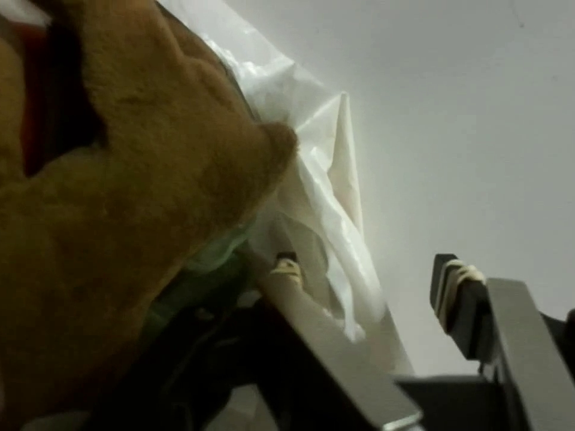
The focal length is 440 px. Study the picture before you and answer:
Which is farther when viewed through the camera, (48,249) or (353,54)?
(353,54)

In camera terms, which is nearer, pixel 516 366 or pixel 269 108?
pixel 516 366

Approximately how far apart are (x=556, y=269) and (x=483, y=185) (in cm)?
4.4

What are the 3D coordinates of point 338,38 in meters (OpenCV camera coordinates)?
(0.021, -0.074, 0.183)

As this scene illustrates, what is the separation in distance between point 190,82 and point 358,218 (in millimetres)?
102

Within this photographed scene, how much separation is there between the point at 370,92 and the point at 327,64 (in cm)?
2.2

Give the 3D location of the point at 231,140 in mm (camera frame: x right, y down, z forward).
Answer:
(-15, -20, 118)

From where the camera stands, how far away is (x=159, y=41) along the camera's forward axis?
11.3 centimetres

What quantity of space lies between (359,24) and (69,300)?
5.83 inches

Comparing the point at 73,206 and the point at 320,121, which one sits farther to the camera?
the point at 320,121

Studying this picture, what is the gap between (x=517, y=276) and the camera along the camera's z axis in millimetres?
181

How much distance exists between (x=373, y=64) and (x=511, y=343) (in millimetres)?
124

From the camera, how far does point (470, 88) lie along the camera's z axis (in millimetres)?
172

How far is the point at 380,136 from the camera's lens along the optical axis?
0.186 metres

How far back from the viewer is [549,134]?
0.167 m

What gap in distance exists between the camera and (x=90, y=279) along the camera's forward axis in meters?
0.104

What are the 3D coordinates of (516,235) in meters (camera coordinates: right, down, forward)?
(0.092, 0.008, 0.178)

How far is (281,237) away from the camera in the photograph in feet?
0.552

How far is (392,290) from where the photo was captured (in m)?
0.198

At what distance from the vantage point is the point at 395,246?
0.194 metres

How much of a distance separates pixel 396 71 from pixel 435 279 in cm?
8.6
